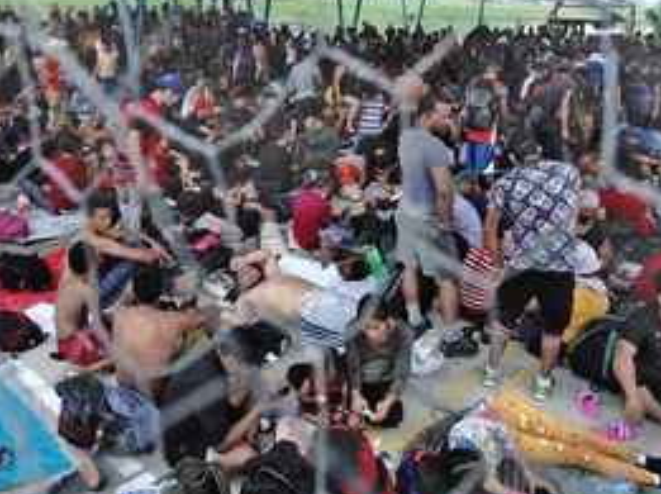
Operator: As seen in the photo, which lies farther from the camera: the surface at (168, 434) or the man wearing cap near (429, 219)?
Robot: the man wearing cap near (429, 219)
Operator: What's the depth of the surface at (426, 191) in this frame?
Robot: 4.72 metres
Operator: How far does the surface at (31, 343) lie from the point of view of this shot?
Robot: 5.10 metres
